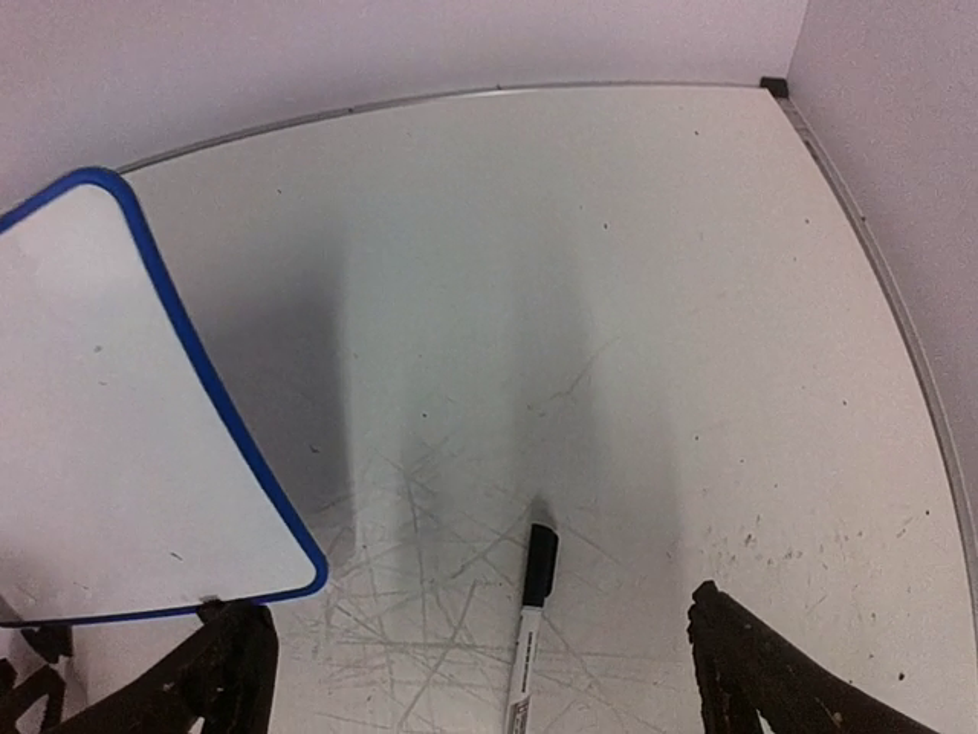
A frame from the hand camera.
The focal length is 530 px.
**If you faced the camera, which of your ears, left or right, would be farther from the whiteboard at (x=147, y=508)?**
Left

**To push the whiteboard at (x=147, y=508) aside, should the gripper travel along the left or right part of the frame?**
Left

